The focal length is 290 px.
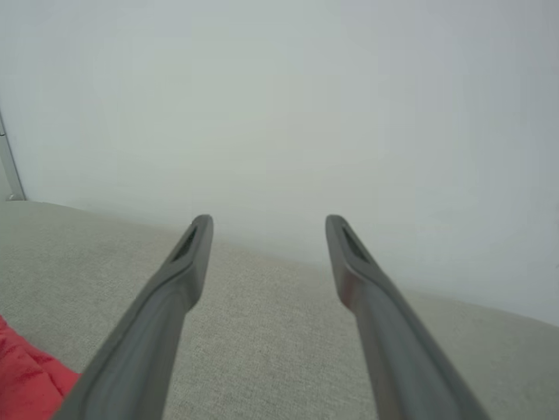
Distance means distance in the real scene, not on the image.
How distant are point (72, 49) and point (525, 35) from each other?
2.900 feet

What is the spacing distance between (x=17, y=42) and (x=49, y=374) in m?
0.873

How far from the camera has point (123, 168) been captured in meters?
0.712

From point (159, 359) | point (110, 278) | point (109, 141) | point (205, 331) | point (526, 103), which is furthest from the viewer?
point (109, 141)

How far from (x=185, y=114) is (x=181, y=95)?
0.039m

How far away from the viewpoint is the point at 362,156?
528mm

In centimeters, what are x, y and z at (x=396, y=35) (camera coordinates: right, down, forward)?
(18.4, -27.4, 44.8)

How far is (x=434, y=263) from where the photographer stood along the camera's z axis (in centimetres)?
56.3

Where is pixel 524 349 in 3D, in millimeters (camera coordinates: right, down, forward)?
(289, 165, 338)

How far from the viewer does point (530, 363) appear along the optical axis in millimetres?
318

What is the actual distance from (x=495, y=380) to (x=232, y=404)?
0.264m

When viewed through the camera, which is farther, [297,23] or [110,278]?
[297,23]

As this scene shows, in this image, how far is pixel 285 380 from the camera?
261 millimetres

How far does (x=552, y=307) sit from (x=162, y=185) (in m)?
0.842

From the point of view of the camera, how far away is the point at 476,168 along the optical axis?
483mm

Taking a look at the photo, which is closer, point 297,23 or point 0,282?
point 0,282

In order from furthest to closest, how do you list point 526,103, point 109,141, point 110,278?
point 109,141, point 526,103, point 110,278

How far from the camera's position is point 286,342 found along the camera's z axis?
11.80 inches

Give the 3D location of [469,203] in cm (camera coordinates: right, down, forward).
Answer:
(32.9, -1.2, 50.5)

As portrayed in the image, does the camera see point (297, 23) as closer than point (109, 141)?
Yes

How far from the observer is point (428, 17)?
0.428m

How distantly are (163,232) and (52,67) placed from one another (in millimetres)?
562

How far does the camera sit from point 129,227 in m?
0.510
